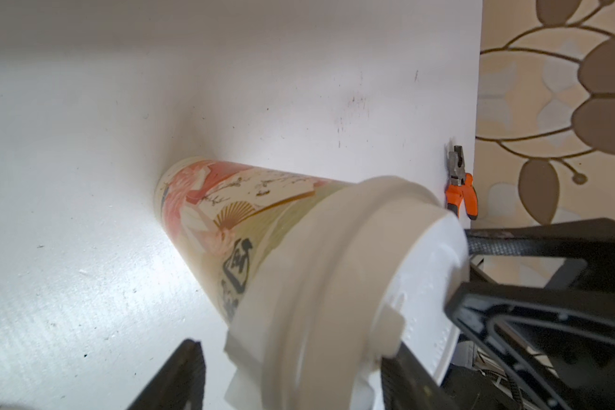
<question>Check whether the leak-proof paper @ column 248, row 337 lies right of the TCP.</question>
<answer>No</answer>
